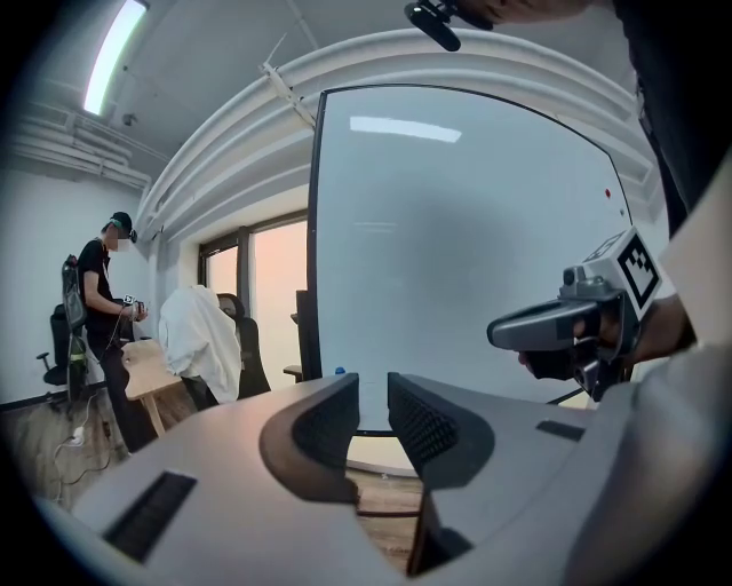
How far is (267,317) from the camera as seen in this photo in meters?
1.39

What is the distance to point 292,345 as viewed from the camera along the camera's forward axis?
132.2 centimetres

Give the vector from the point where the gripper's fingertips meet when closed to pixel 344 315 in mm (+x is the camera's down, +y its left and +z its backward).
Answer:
(-9, 51, -201)

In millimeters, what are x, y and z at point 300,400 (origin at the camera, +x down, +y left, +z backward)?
(47, 29, -64)

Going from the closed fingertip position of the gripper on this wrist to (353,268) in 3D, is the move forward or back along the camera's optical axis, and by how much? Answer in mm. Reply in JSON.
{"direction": "forward", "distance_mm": 198}

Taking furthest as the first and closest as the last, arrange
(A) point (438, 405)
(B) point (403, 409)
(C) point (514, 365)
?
1. (C) point (514, 365)
2. (B) point (403, 409)
3. (A) point (438, 405)

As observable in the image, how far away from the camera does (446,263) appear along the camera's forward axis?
0.29m

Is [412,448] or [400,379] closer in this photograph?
[412,448]

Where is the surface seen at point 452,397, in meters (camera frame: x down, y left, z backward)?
(0.044, -0.035, -0.061)

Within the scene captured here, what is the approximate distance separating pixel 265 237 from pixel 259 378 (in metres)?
1.18

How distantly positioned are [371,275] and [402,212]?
131 mm

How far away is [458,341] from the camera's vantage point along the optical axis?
292 millimetres

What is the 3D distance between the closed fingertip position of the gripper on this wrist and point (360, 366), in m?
0.22

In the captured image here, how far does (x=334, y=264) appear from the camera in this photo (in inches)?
12.26

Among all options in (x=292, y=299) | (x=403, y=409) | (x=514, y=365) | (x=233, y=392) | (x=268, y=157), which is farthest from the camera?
(x=292, y=299)

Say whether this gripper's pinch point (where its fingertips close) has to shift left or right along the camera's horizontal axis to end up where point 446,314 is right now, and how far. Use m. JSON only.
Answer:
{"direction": "right", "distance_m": 0.132}

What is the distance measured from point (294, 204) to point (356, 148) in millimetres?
1044

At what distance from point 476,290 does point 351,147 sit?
38.7 cm

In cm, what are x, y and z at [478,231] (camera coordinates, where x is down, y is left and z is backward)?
(-11.3, -20.9, -28.6)

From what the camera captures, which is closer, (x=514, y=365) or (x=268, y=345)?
(x=514, y=365)

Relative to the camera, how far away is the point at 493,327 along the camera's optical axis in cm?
13.2

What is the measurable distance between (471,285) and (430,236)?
0.12 meters

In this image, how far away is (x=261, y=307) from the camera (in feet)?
4.61

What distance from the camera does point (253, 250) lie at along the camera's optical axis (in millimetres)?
1428

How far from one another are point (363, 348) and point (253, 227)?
66.40 inches

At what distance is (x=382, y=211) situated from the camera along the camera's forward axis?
0.991 ft
